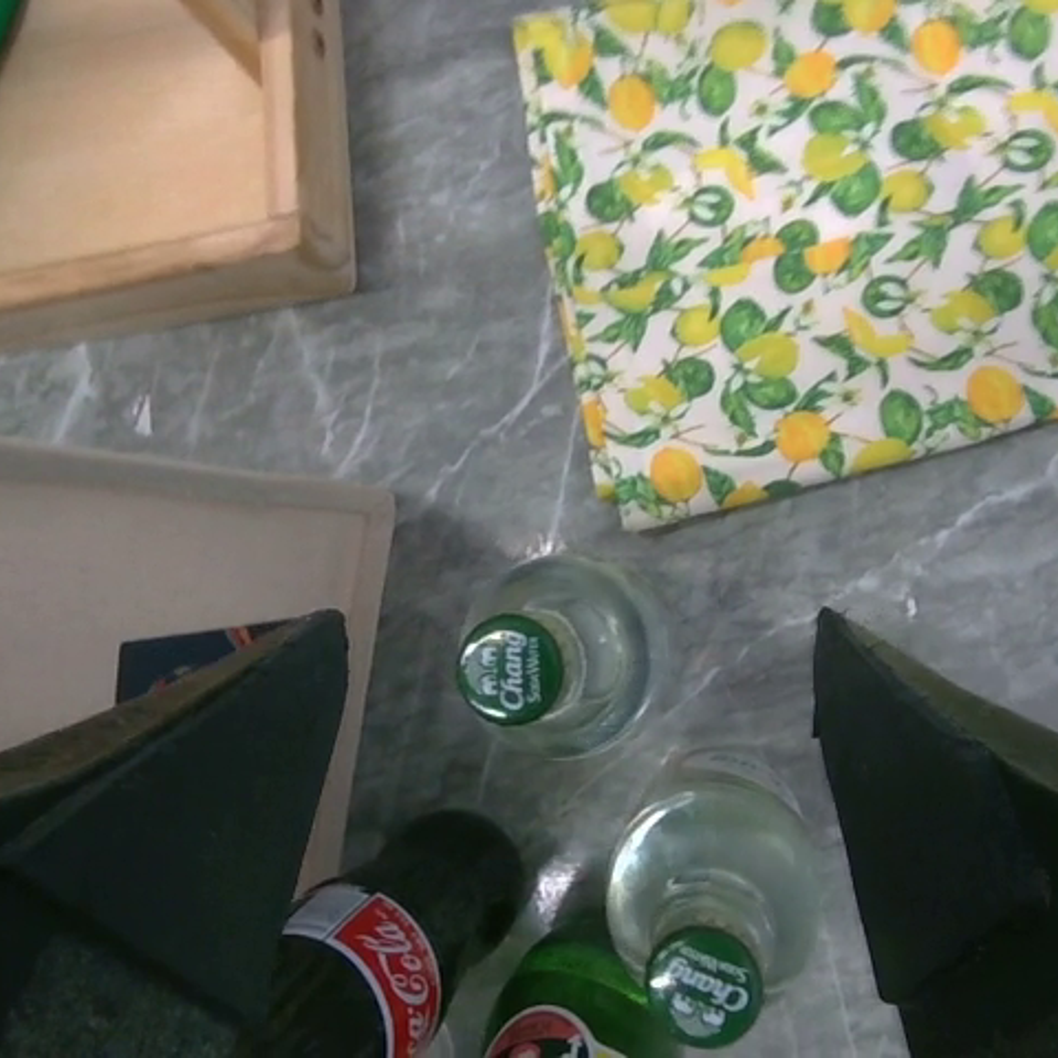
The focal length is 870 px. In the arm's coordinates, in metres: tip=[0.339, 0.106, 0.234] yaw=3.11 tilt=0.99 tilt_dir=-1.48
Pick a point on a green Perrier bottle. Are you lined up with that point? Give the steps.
Green Perrier bottle: at (571, 1003)
Where the gripper would land if it went straight down: (662, 626)
Error right in the picture ≈ -0.029 m
Error up in the picture ≈ -0.121 m
Picture right, in the arm's axes = (cos(yaw), sin(yaw)) = (cos(3.11), sin(3.11)) = (-1.000, 0.032)
Picture up, in the arm's axes = (-sin(yaw), cos(yaw)) = (-0.032, -1.000)
Move = error right × picture right + error up × picture up = -0.029 × (-1.000, 0.032) + (-0.121) × (-0.032, -1.000) = (0.033, 0.120) m
Goal = tip + move = (0.339, 0.106) + (0.033, 0.120) = (0.372, 0.226) m
Distance to move = √(0.033² + 0.120²) = 0.124 m
Lined up (within 0.02 m)? 0.124 ≥ 0.02, so no
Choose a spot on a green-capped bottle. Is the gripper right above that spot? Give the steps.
Green-capped bottle: at (567, 640)
Where the gripper would land if it went straight down: (662, 626)
Error right in the picture ≈ -0.017 m
Error up in the picture ≈ -0.004 m
Picture right, in the arm's axes = (cos(yaw), sin(yaw)) = (cos(3.11), sin(3.11)) = (-1.000, 0.032)
Picture up, in the arm's axes = (-sin(yaw), cos(yaw)) = (-0.032, -1.000)
Move = error right × picture right + error up × picture up = -0.017 × (-1.000, 0.032) + (-0.004) × (-0.032, -1.000) = (0.017, 0.003) m
Goal = tip + move = (0.339, 0.106) + (0.017, 0.003) = (0.356, 0.109) m
Distance to move = √(0.017² + 0.003²) = 0.017 m
Lined up (within 0.02 m)? 0.017 < 0.02, so yes
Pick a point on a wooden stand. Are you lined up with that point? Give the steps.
Wooden stand: at (139, 175)
Where the gripper would land if it went straight down: (662, 626)
Error right in the picture ≈ -0.270 m
Error up in the picture ≈ 0.219 m
Picture right, in the arm's axes = (cos(yaw), sin(yaw)) = (cos(3.11), sin(3.11)) = (-1.000, 0.032)
Picture up, in the arm's axes = (-sin(yaw), cos(yaw)) = (-0.032, -1.000)
Move = error right × picture right + error up × picture up = -0.270 × (-1.000, 0.032) + 0.219 × (-0.032, -1.000) = (0.263, -0.228) m
Goal = tip + move = (0.339, 0.106) + (0.263, -0.228) = (0.602, -0.122) m
Distance to move = √(0.263² + (-0.228)²) = 0.348 m
Lined up (within 0.02 m)? 0.348 ≥ 0.02, so no
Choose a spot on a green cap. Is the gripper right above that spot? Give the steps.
Green cap: at (704, 975)
Where the gripper would land if it went straight down: (662, 626)
Error right in the picture ≈ 0.018 m
Error up in the picture ≈ -0.078 m
Picture right, in the arm's axes = (cos(yaw), sin(yaw)) = (cos(3.11), sin(3.11)) = (-1.000, 0.032)
Picture up, in the arm's axes = (-sin(yaw), cos(yaw)) = (-0.032, -1.000)
Move = error right × picture right + error up × picture up = 0.018 × (-1.000, 0.032) + (-0.078) × (-0.032, -1.000) = (-0.016, 0.079) m
Goal = tip + move = (0.339, 0.106) + (-0.016, 0.079) = (0.323, 0.185) m
Distance to move = √((-0.016)² + 0.079²) = 0.081 m
Lined up (within 0.02 m)? 0.081 ≥ 0.02, so no
